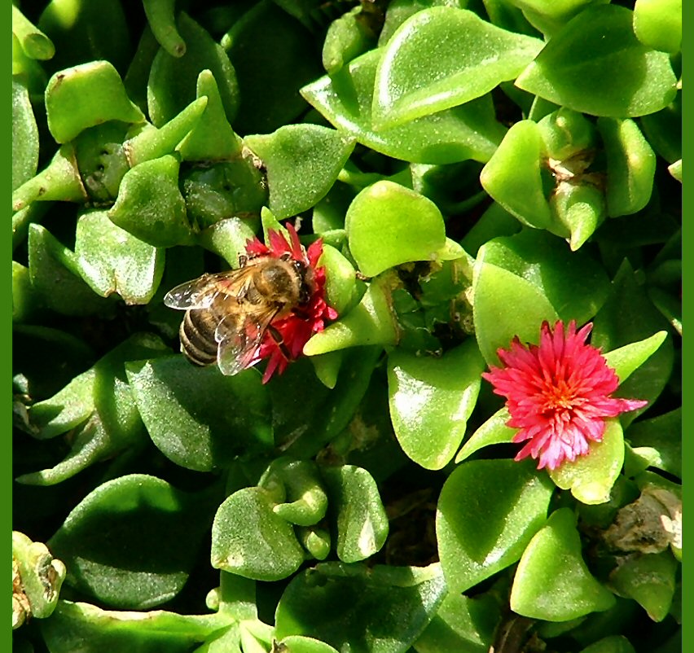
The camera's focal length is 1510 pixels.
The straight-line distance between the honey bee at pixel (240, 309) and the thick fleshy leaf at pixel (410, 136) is 22 mm.
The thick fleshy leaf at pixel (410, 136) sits 137 mm from the camera.
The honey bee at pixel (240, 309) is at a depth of 132 mm.
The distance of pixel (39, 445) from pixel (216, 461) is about 19 mm.
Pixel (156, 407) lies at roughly 136 mm from the camera.
